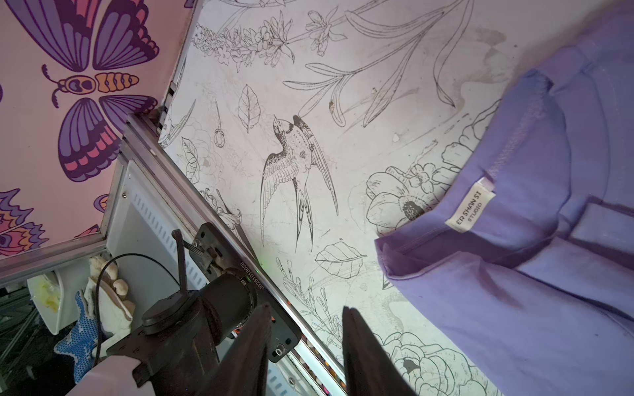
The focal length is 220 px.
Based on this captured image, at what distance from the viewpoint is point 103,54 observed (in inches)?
11.24

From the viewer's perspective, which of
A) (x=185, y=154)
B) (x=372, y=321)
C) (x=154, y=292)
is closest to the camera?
(x=372, y=321)

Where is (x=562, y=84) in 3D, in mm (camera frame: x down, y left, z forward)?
(-67, -169, 147)

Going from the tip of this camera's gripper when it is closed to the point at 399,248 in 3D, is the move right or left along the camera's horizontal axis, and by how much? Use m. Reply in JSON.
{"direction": "right", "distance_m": 0.087}

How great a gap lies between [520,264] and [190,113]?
14.92 inches

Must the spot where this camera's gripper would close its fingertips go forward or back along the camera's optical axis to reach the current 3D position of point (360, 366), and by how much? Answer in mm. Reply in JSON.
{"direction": "back", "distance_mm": 26}

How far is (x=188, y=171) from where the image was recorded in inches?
12.83

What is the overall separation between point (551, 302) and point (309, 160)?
0.215 meters

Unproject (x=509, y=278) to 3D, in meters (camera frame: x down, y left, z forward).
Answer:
(0.057, -0.147, 0.161)

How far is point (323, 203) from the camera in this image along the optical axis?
24.2 centimetres

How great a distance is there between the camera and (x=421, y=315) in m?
0.219

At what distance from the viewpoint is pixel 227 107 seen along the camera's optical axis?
27.5 centimetres

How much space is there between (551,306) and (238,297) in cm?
29.9

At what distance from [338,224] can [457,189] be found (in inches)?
4.41

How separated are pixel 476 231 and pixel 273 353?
10.93 inches

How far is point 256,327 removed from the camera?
80mm

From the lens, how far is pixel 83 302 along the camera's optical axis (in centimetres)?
45.0

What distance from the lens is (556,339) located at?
0.514 ft

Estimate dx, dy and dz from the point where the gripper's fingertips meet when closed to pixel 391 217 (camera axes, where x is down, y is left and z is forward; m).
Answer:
(-0.029, -0.081, 0.119)

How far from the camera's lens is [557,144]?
15.6 centimetres

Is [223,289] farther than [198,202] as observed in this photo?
No

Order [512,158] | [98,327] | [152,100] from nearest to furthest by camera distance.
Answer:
[512,158] → [152,100] → [98,327]

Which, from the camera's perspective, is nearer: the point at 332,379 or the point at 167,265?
the point at 332,379

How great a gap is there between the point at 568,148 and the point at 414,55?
4.90 inches

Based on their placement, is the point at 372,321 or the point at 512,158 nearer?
the point at 512,158

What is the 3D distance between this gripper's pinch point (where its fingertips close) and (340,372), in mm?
237

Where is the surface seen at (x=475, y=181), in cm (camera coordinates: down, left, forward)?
(-1.0, -13.6, 18.0)
